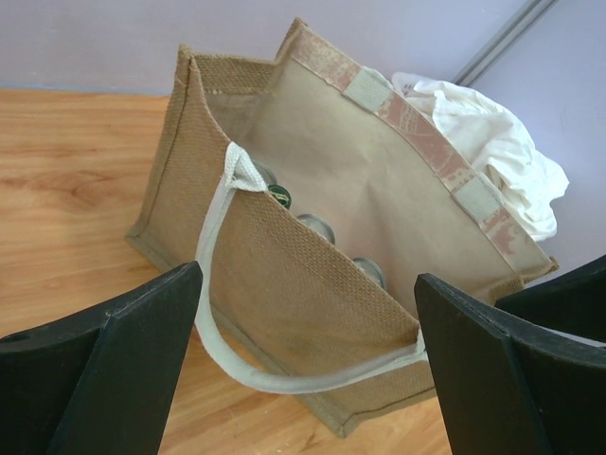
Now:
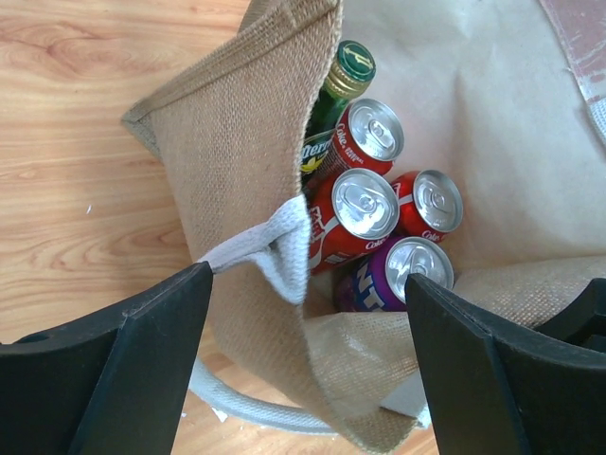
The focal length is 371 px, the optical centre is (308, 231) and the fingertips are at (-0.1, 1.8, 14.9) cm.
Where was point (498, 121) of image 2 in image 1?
[404, 210]
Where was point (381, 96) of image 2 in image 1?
[318, 207]
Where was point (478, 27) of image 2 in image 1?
[375, 155]
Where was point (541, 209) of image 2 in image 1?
[447, 262]
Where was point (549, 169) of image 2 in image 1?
[444, 235]
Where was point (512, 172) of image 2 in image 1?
[422, 242]
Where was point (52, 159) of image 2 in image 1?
[72, 272]
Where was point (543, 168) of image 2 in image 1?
[440, 235]
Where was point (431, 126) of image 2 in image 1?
[357, 221]
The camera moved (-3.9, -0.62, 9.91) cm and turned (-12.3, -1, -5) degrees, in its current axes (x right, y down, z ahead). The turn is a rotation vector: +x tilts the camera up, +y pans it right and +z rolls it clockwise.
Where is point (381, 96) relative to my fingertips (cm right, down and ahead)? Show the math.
Same point in image 1: (318, 207)
Lens distortion: small
With the camera's turn undone = (318, 207) rotated by (12.3, 1, 5) degrees = (331, 126)
Parallax in x = 331 - 381 = -50 px
Pixels from centre = 331 - 308 = 23 px
Depth = (focal length * move right - pixels from centre * move ahead) / parallax = (371 * (-3.9) - 23 * 9.91) / (-50) = (-1446.9 - 227.93) / (-50) = -1674.83 / (-50) = 33.5 cm
Right of the camera = (x - centre x) * depth / focal length = (381 - 308) * 33.5 / 371 = 6.6 cm
Down from the camera = (y - centre y) * depth / focal length = (96 - 231) * 33.5 / 371 = -12.2 cm
Offset = (right, down, depth) - fingertips = (6.6, -12.2, 33.5) - (-0.1, 1.8, 14.9) = (6.7, -14.0, 18.6) cm
Between the fingers? no
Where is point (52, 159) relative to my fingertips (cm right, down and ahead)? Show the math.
Same point in image 1: (72, 272)
Lens distortion: small
With the camera's turn undone = (72, 272) rotated by (12.3, 1, 5) degrees = (81, 172)
Parallax in x = 81 - 52 = 29 px
Pixels from centre = 81 - 308 = -227 px
Depth = (focal length * move right - pixels from centre * move ahead) / parallax = (371 * (-3.9) - (-227) * 9.91) / 29 = (-1446.9 - (-2249.57)) / 29 = 802.67 / 29 = 27.7 cm
Right of the camera ~ -19.5 cm
Down from the camera ~ -5.4 cm
Offset = (right, down, depth) - fingertips = (-19.5, -5.4, 27.7) - (-0.1, 1.8, 14.9) = (-19.4, -7.2, 12.8) cm
Between the fingers? no
